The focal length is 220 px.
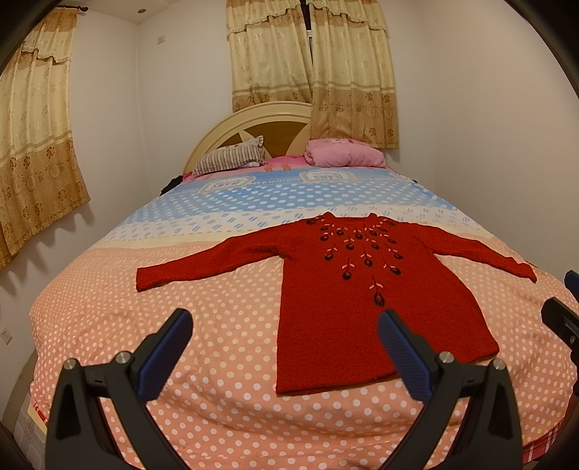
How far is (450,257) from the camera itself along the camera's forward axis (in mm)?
427

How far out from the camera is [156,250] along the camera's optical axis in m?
0.601

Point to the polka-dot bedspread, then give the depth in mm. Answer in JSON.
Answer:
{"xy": [224, 318], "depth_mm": 353}

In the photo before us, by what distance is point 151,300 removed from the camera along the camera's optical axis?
399 mm

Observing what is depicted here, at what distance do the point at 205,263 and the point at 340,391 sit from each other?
0.403m

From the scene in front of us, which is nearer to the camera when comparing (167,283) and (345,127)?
(167,283)

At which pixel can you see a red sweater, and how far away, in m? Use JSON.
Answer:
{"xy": [376, 300], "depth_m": 0.342}

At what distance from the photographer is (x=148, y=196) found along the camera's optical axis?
6.961ft

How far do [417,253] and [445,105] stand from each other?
2.076 metres

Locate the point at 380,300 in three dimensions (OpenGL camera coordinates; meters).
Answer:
(0.163, -0.090, -0.340)

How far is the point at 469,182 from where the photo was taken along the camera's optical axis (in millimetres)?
1356

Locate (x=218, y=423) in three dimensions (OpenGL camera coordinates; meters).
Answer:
(-0.091, -0.247, -0.228)

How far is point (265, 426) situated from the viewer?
0.727ft

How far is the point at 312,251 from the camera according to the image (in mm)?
505

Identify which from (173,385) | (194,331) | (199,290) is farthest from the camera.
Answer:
(199,290)

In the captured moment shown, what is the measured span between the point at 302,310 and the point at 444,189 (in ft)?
7.326

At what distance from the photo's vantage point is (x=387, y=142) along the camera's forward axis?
1.734m

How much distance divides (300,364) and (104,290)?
514mm

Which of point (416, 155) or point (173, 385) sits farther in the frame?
point (416, 155)
